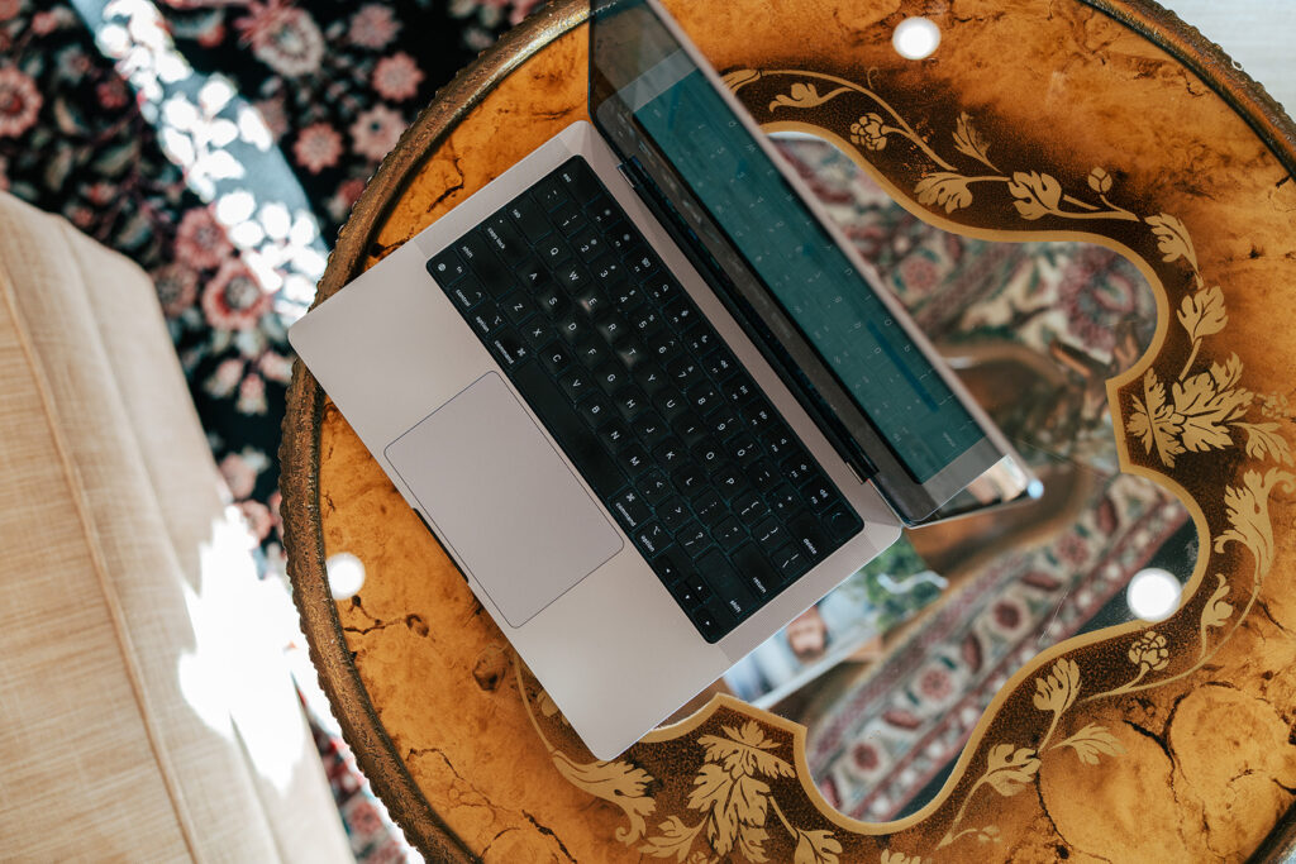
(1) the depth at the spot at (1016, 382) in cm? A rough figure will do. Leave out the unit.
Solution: 68
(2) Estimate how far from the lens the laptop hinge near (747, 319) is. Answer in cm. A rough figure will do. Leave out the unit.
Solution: 64
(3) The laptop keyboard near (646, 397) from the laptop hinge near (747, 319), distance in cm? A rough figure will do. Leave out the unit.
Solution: 8
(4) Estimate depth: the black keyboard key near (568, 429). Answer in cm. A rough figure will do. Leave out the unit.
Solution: 63
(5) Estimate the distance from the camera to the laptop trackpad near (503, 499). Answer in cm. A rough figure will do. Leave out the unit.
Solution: 64
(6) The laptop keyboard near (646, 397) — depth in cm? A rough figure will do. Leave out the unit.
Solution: 64
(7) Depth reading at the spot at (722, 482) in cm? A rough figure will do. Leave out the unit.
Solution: 63
